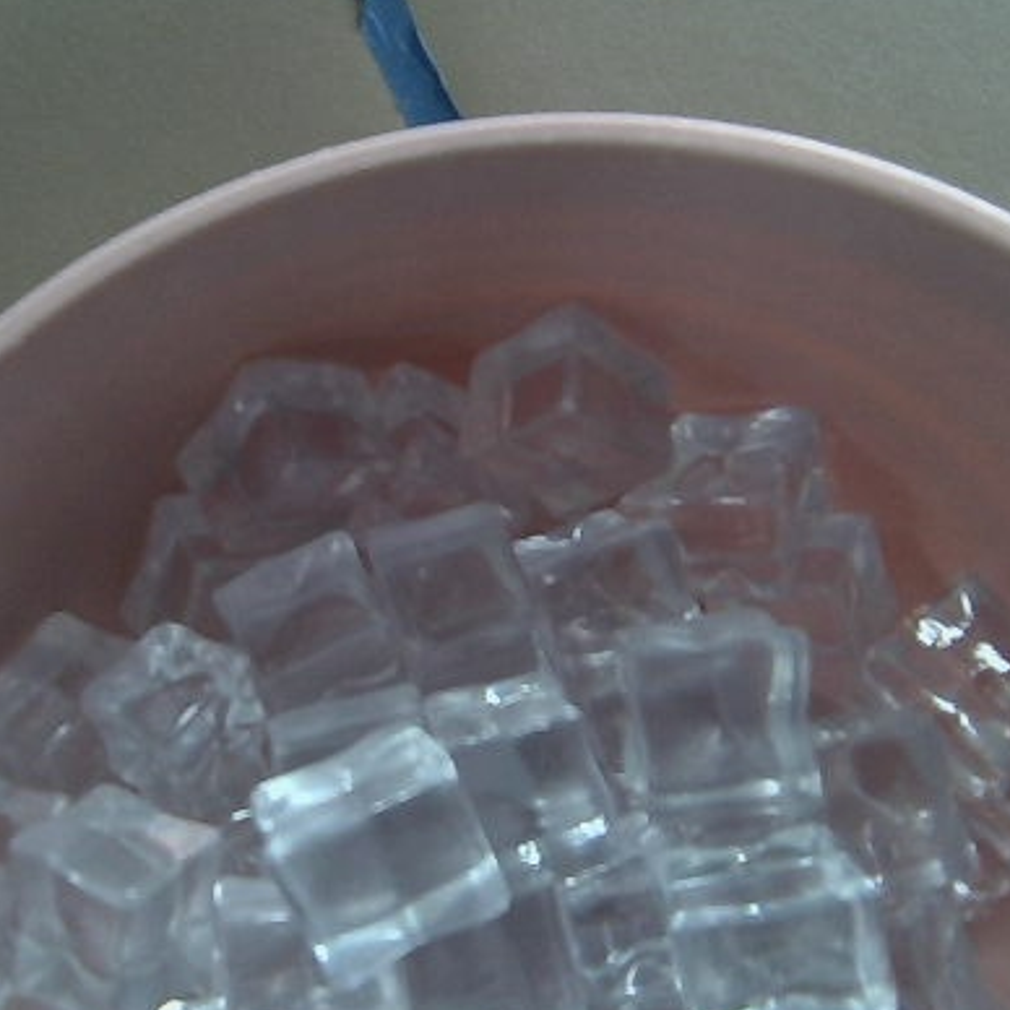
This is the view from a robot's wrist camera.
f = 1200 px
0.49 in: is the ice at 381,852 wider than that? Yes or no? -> Yes
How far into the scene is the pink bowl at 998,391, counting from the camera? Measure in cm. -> 15.2 cm
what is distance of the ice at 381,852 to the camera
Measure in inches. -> 5.7 in
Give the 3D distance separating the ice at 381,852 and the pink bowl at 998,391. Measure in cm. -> 9.7 cm
